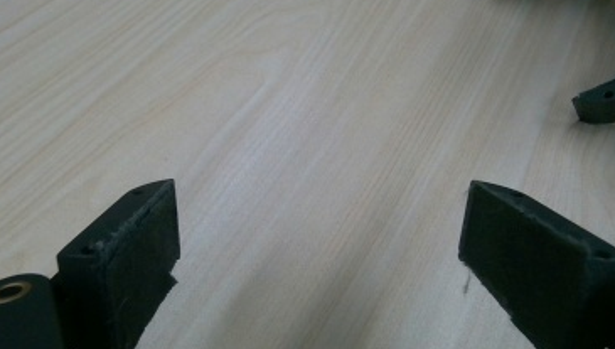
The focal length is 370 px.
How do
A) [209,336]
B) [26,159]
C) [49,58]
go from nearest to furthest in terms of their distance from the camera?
[209,336]
[26,159]
[49,58]

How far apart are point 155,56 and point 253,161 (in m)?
0.08

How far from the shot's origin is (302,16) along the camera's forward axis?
0.21 meters

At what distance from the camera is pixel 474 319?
0.13 m

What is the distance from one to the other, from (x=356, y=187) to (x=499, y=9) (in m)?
0.15

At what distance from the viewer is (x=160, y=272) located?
81mm

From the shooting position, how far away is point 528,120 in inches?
7.06

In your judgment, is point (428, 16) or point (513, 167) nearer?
point (513, 167)

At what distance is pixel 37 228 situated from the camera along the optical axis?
0.457ft

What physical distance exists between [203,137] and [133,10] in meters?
0.10

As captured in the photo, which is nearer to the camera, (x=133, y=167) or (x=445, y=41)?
(x=133, y=167)

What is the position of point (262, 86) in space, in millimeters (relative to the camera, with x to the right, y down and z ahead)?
(-23, -43, 180)

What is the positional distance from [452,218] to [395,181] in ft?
0.09

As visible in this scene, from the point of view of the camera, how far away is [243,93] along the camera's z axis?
177 millimetres

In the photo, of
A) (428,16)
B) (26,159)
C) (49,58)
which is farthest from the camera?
(428,16)

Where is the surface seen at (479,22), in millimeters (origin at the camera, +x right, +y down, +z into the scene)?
(97, -86, 212)

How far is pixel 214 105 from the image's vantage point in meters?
0.17

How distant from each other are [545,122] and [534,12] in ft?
0.27

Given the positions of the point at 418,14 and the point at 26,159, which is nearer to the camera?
the point at 26,159

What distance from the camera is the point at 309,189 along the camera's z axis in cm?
15.5

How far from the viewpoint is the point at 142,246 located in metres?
0.07

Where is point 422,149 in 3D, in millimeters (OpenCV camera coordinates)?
(51, -11, 168)

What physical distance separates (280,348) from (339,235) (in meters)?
0.05
